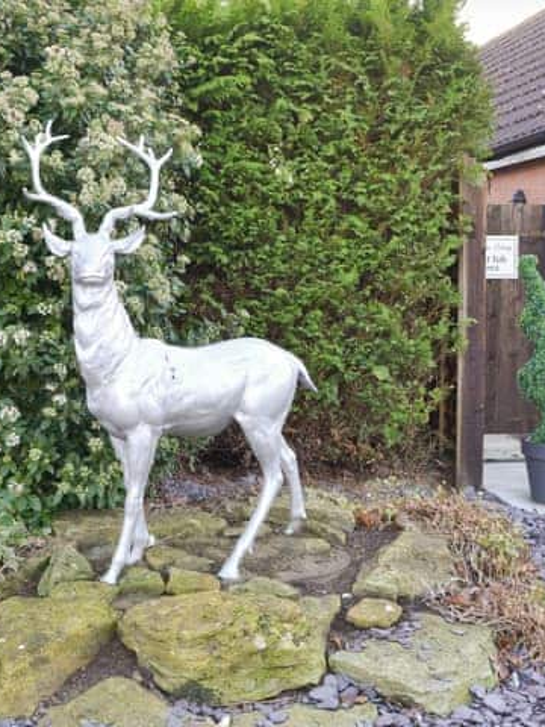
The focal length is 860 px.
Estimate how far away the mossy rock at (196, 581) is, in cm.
366.2
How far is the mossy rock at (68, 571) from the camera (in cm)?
378.7
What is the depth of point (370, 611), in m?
3.545
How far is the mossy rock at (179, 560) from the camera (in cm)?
395.5
